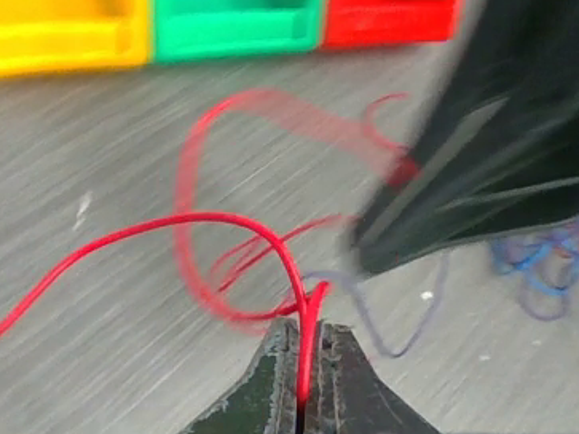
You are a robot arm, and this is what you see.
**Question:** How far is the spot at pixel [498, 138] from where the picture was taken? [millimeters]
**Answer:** 193 mm.

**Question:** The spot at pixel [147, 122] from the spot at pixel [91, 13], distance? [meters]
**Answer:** 0.08 m.

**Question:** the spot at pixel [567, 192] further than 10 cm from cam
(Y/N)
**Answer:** Y.

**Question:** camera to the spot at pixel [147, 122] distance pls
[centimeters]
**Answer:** 47 cm.

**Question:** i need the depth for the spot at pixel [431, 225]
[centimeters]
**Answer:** 21 cm.

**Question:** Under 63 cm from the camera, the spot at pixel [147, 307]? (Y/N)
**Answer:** Y.

